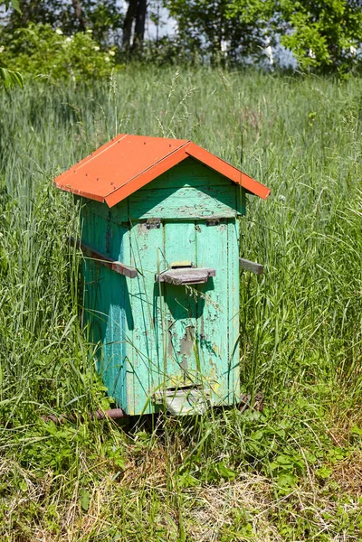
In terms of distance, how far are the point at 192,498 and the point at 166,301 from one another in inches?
33.8

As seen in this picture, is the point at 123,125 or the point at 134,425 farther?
the point at 123,125

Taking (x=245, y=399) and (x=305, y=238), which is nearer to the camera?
(x=245, y=399)

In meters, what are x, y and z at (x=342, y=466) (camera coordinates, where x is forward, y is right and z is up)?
(3.47, 0.77, -0.93)

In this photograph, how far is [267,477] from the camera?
335 cm

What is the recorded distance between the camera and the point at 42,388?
11.7 ft

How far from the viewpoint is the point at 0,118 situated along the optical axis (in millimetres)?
6316

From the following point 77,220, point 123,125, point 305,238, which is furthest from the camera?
point 123,125

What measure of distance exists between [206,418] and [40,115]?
4056 mm

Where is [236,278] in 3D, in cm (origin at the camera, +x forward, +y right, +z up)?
(337, 26, -4)

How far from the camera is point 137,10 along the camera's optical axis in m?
17.4

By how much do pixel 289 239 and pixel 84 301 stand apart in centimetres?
117

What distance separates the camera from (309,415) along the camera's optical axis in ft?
11.8

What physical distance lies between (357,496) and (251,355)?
2.77 feet

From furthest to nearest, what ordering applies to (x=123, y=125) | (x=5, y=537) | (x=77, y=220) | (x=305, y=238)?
(x=123, y=125) > (x=305, y=238) > (x=77, y=220) > (x=5, y=537)

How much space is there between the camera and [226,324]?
11.0 ft

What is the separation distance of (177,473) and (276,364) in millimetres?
740

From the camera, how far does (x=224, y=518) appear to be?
10.3 ft

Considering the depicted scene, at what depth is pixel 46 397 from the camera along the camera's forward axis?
11.2 feet

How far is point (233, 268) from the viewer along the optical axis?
3.35 meters

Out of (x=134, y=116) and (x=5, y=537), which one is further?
(x=134, y=116)

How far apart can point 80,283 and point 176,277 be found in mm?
1075

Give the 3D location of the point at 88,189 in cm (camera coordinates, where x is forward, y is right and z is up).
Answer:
(342, -43, 38)
